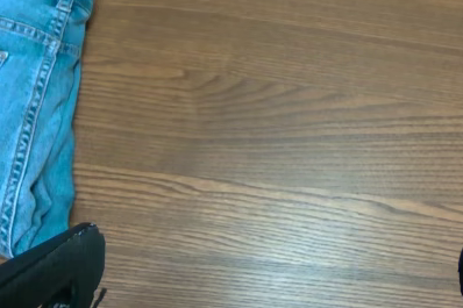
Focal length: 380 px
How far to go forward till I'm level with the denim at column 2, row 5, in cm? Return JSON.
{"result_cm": 30.8}
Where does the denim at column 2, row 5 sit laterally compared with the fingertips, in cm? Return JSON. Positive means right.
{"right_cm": -28.0}
